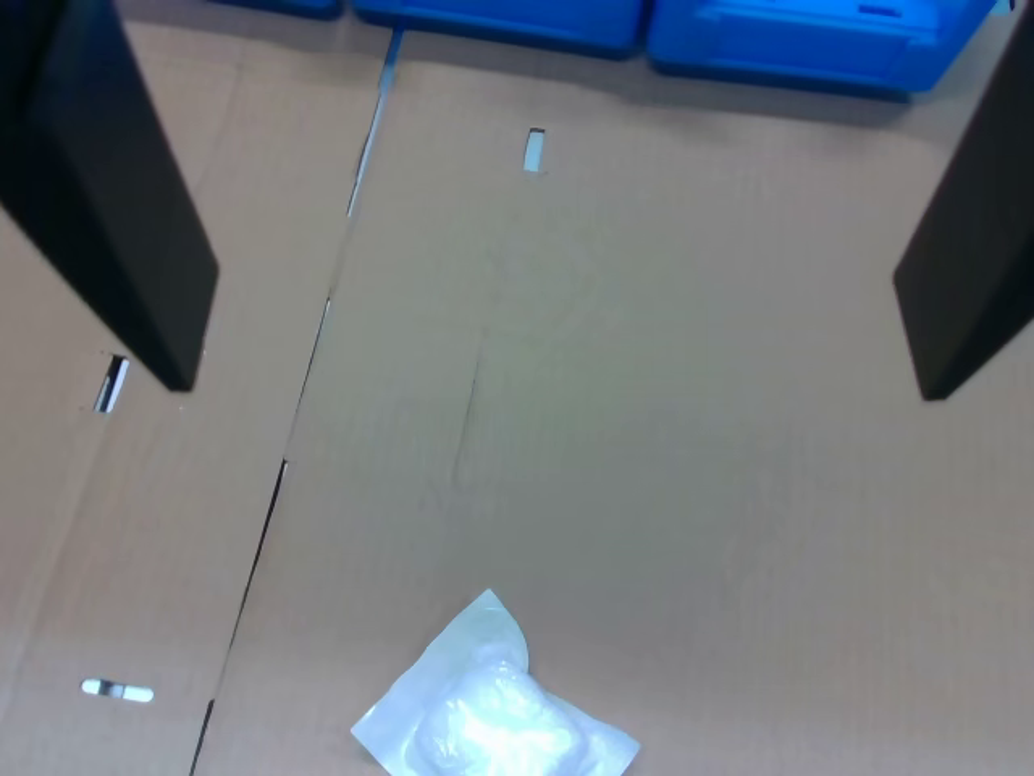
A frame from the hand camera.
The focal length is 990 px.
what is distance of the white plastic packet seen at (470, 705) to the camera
~35.2 centimetres
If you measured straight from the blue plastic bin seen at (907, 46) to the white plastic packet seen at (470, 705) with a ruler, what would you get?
~37.0 centimetres
